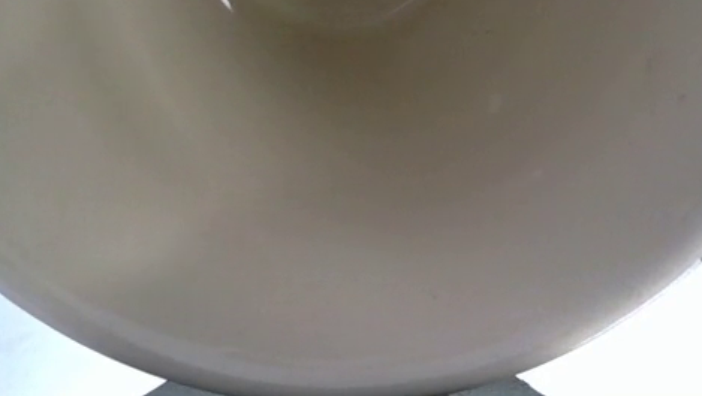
### Depth of the spot at pixel <47, 329> from the viewer (inches)? No need to be exact. Say it as you would aloud.
eleven inches

### Which has the larger distance to the camera, the spot at pixel <641, 338> or the spot at pixel <315, 296>?
the spot at pixel <641, 338>

### distance camera the spot at pixel <602, 353>
[inches] No need to be exact. Say it as you would aloud.
fourteen inches

